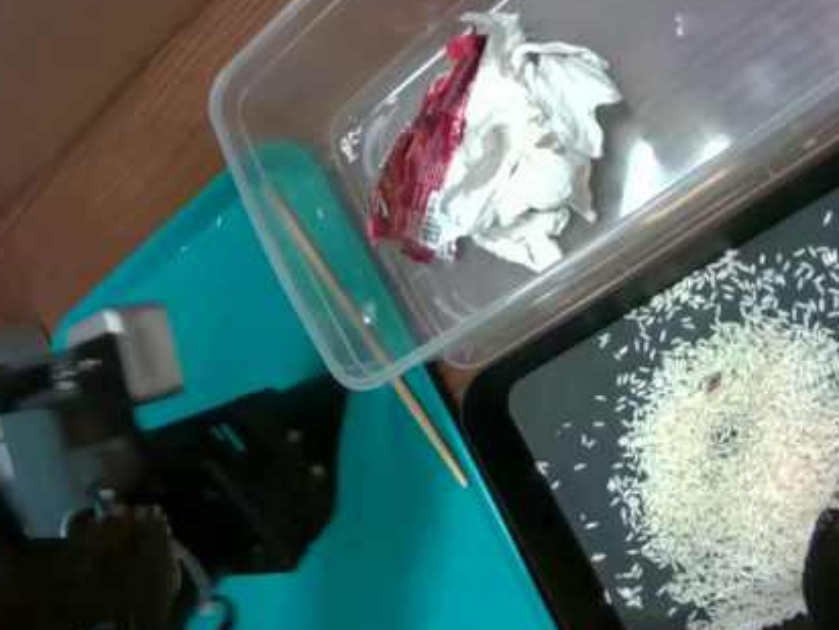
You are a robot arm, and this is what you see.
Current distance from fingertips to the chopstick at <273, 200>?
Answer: About 27.4 cm.
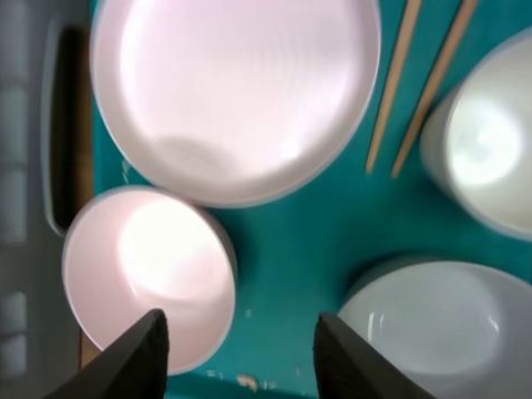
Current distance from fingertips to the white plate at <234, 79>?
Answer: About 18.6 cm.
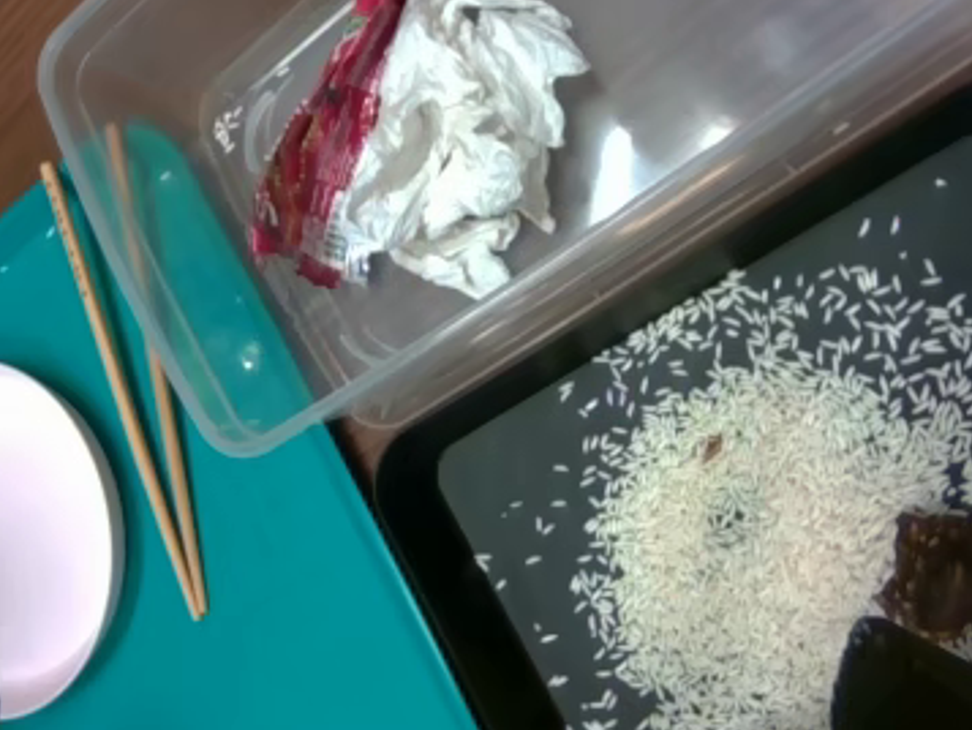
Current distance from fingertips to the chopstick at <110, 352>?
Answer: About 37.4 cm.
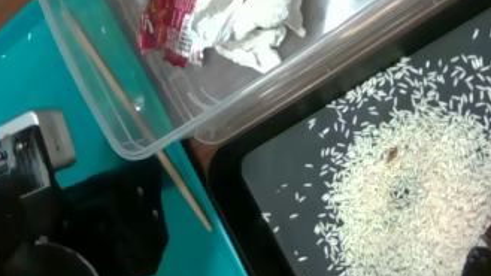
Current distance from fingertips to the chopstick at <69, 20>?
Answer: About 27.8 cm.
